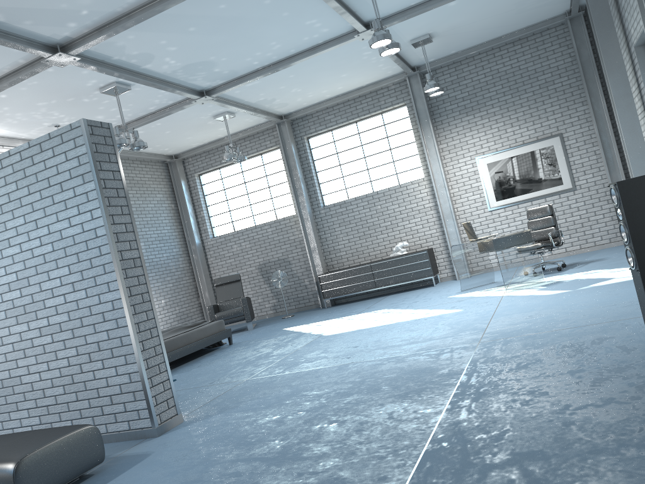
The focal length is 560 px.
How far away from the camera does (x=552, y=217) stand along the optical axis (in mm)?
8307

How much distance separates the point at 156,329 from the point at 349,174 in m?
7.46

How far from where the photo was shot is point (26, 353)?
4.71 meters

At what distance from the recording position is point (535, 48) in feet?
31.9

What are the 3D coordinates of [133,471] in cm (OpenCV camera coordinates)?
(-120, 145, 353)

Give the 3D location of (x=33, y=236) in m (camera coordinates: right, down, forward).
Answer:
(-2.37, -0.04, 4.58)

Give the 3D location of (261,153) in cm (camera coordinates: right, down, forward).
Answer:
(-131, -191, 1208)

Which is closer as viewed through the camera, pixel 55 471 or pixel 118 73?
pixel 55 471

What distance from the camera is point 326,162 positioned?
1158 centimetres

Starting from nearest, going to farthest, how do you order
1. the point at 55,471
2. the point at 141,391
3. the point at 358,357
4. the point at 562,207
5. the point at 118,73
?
1. the point at 55,471
2. the point at 141,391
3. the point at 358,357
4. the point at 118,73
5. the point at 562,207

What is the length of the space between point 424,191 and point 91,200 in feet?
24.2

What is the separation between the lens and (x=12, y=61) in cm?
631

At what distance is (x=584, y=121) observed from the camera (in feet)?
31.2

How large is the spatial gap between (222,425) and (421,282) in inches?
284

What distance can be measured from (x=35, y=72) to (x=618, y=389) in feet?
21.6

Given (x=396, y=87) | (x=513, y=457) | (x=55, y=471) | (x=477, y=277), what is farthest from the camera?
(x=396, y=87)

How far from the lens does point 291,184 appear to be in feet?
37.3

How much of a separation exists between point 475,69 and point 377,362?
23.1 feet

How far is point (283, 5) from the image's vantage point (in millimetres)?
6578

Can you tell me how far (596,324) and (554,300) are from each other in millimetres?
1527

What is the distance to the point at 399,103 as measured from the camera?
1071cm

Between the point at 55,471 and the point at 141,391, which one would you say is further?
the point at 141,391

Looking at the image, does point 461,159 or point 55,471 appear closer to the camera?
point 55,471
